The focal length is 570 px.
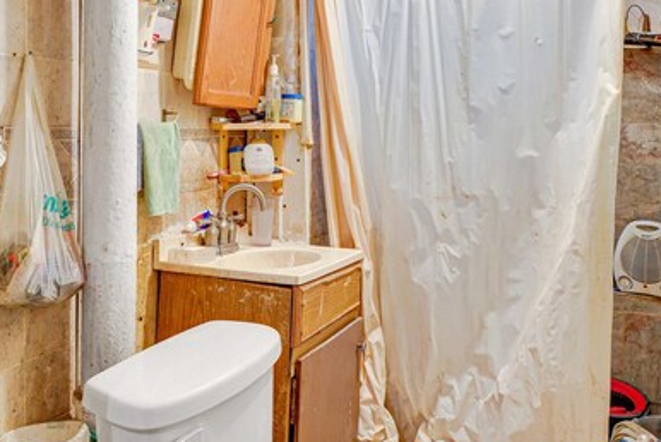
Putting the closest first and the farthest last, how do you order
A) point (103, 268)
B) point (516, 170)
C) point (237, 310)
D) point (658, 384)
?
1. point (103, 268)
2. point (237, 310)
3. point (516, 170)
4. point (658, 384)

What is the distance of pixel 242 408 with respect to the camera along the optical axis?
4.14 ft

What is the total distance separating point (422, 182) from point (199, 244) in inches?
34.4

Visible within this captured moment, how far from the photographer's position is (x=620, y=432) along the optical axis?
2150 millimetres

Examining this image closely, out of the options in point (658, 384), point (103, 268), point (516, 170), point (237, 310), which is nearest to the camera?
point (103, 268)

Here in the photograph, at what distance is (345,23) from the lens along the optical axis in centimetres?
227

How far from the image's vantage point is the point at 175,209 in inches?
74.1

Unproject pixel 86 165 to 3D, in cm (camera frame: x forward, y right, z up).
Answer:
(147, -65, 15)

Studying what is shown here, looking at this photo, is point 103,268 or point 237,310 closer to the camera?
point 103,268

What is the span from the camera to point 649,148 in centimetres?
238

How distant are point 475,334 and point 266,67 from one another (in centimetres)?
130

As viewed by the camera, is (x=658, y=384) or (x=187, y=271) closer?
(x=187, y=271)

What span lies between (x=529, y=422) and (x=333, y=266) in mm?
896

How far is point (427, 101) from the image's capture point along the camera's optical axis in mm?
2178

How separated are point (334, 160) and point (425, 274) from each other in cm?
57

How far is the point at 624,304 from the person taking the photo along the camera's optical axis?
248cm

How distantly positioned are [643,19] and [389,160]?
117 centimetres

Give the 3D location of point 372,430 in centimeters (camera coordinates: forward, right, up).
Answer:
(223, 15, -79)

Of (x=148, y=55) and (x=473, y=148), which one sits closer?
(x=148, y=55)

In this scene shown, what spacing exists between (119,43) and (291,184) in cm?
101

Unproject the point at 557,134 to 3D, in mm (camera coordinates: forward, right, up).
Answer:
(2015, 777, 301)

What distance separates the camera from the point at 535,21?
6.62 feet

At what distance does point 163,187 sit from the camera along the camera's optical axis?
1.81 metres
